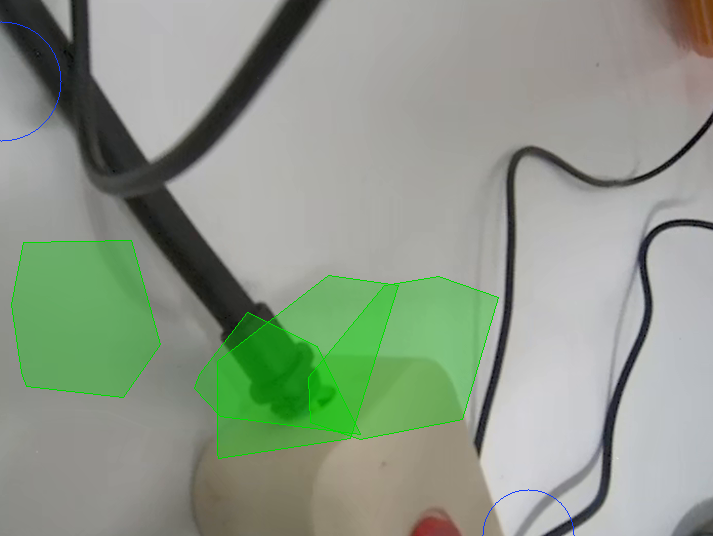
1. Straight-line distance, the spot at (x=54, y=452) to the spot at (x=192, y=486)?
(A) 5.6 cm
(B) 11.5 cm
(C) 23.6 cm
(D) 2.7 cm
D
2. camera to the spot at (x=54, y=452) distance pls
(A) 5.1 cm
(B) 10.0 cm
B
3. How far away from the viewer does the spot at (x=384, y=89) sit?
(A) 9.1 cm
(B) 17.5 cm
B
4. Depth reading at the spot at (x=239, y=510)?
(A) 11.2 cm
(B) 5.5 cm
A
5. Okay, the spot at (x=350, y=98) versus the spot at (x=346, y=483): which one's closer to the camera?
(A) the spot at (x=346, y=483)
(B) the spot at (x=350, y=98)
A
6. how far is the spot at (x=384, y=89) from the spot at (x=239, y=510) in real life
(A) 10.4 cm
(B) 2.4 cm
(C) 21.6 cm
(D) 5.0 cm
A
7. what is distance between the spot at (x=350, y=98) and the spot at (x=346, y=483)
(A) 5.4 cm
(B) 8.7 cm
B
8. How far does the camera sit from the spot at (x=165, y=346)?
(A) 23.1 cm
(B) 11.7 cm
B
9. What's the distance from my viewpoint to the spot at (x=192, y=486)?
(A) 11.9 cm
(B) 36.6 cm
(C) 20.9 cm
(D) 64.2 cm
A
